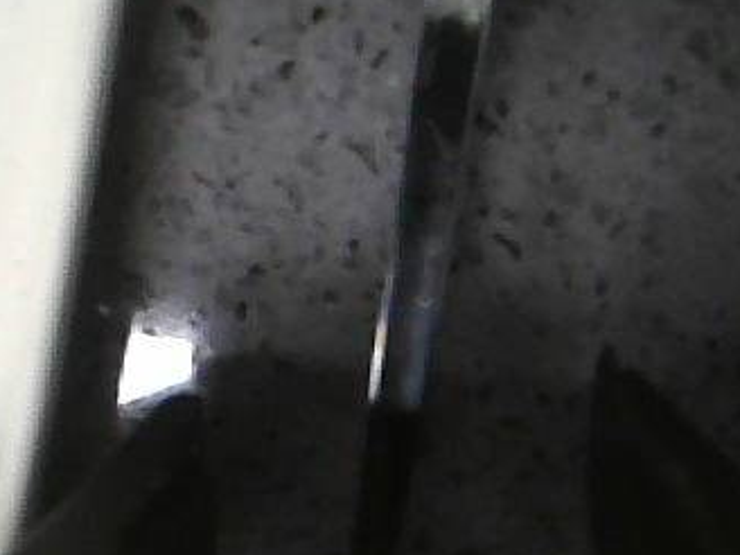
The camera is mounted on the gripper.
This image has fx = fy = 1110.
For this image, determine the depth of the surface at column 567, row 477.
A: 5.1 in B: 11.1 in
A
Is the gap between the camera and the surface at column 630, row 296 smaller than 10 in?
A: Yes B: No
A
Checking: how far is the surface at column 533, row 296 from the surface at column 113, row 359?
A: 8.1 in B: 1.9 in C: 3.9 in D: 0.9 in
B
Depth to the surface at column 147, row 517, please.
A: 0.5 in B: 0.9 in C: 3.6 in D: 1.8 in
C
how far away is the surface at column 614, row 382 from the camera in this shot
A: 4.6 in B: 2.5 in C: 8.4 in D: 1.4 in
A
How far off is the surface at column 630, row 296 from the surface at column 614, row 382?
0.5 in.
